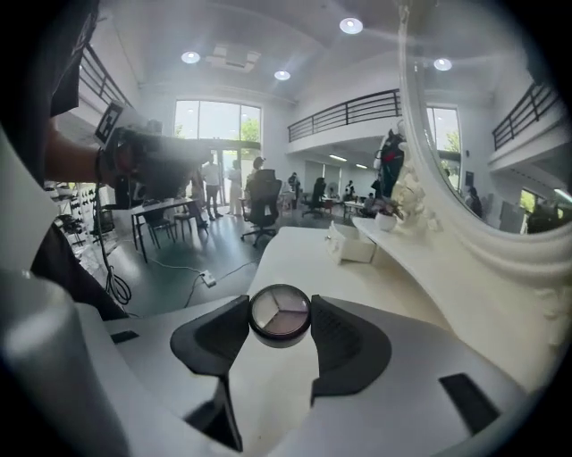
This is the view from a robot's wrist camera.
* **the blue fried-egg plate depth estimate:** No blue fried-egg plate in this image.
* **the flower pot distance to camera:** 328 mm.
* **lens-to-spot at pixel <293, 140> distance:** 4807 mm.
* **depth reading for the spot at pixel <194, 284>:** 1175 mm.
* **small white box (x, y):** <353, 243>
